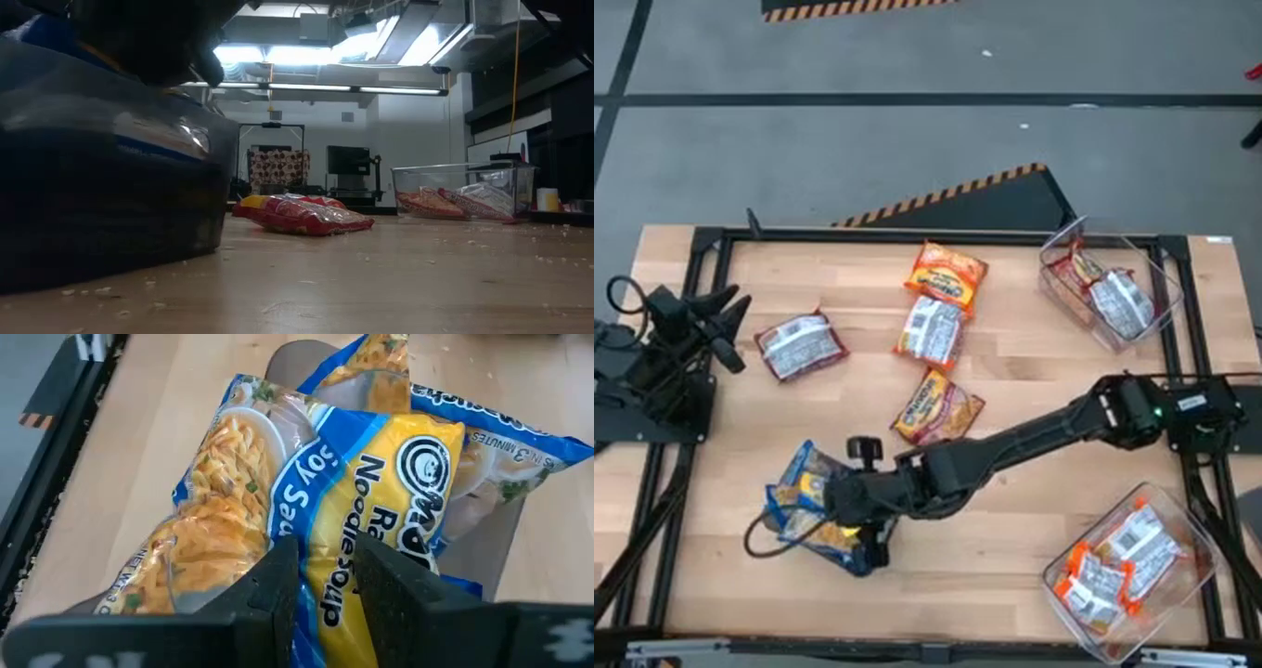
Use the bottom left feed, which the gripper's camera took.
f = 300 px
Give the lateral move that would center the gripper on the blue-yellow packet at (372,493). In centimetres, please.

right by 1.6 centimeters

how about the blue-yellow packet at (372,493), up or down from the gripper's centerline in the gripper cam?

up

